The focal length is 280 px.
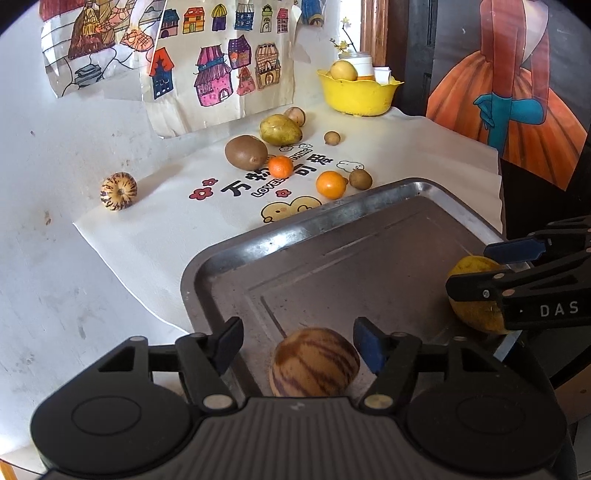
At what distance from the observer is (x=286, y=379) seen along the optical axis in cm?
11.3

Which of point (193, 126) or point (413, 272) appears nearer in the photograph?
point (413, 272)

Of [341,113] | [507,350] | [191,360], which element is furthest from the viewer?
[341,113]

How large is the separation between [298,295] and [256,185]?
0.196 meters

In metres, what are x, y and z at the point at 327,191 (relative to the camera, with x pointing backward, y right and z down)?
(-0.311, 0.034, -0.075)

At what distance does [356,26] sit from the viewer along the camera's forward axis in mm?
546

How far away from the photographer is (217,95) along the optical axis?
0.412 m

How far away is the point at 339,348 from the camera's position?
0.377 ft

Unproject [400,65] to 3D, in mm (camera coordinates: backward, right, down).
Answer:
(-709, 344, -644)

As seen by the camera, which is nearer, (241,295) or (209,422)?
(209,422)

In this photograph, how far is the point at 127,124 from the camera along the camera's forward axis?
0.312m

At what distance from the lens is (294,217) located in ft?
0.805

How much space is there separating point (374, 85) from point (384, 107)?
85mm

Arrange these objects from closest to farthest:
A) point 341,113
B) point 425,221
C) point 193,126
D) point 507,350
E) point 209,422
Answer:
point 209,422 < point 507,350 < point 425,221 < point 193,126 < point 341,113

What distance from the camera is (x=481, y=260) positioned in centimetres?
17.3

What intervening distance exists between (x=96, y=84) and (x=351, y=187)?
0.385 meters

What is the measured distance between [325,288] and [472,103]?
2.928ft

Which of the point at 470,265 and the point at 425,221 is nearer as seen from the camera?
the point at 470,265

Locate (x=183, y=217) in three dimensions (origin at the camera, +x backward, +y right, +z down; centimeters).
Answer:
(-29.7, -13.4, -4.5)

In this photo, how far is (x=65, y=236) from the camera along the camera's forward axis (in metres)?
0.294

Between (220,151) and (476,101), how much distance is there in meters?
0.820

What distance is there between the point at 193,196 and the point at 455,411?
34.9 centimetres

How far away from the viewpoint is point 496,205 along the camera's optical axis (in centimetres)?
32.6
